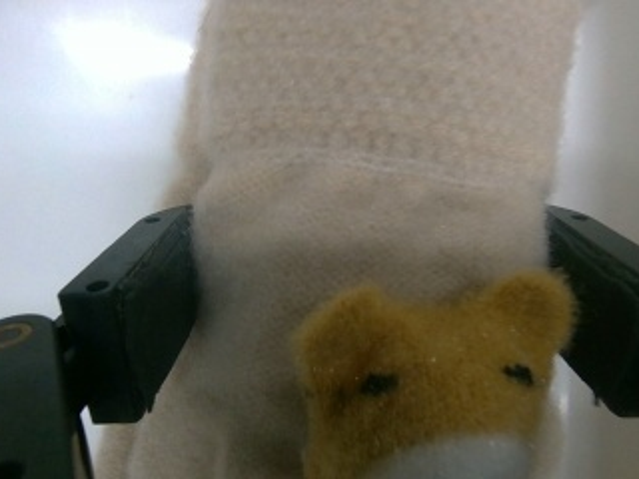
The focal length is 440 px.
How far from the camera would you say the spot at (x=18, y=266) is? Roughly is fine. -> Approximately 0.11 m.
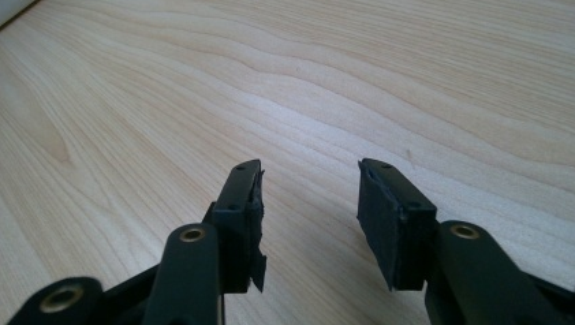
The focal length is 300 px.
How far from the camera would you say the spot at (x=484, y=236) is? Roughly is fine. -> Approximately 0.07 m.
